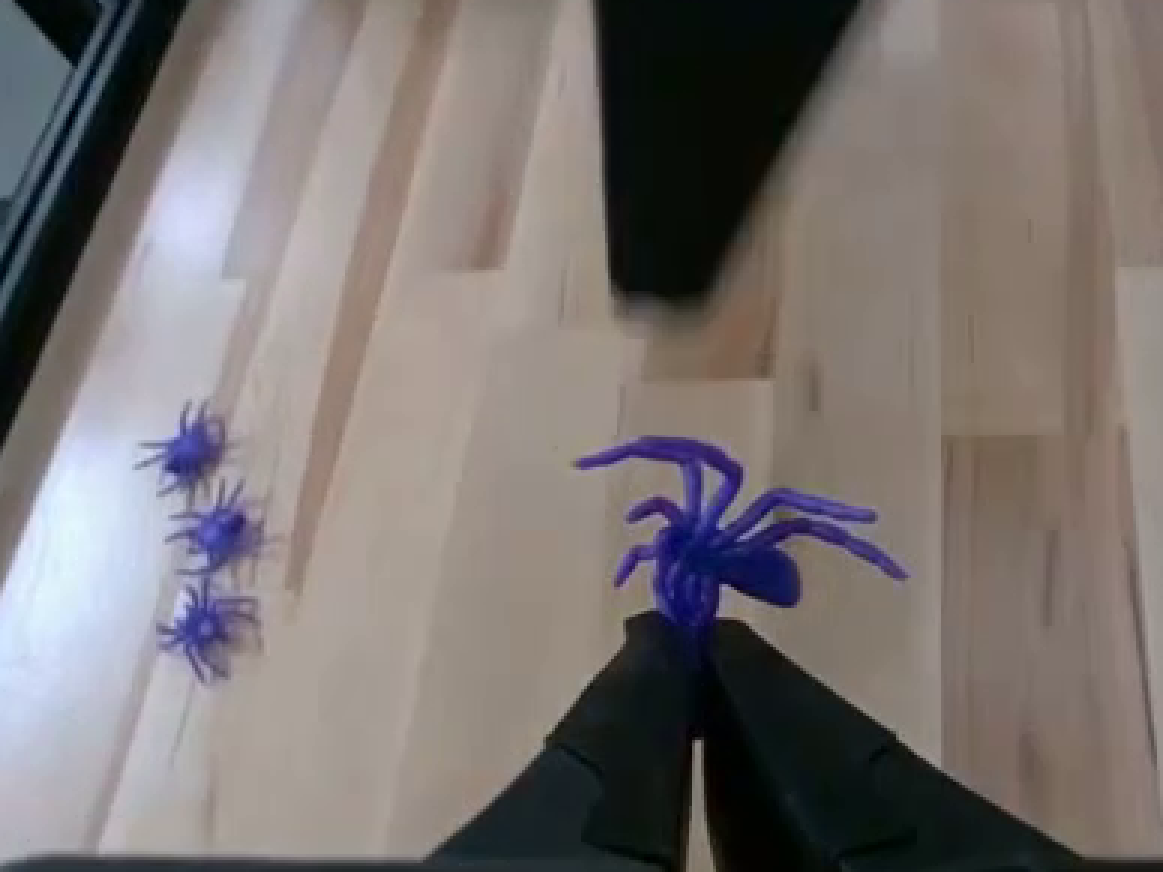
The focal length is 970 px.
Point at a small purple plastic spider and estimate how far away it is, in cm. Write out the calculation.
Position in the image: (190, 453)
Edge pixels: (162, 473), (219, 420)
Span in pixels = sqrt((219 - 162)^2 + (473 - 420)^2) = 78 px
Actual span ≈ 2.5 cm
Distance = focal length * actual span / span in pixels = 970 * 2.5 / 78 = 31.1 cm
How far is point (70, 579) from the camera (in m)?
0.311
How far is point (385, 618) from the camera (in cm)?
27.3
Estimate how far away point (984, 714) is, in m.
0.220
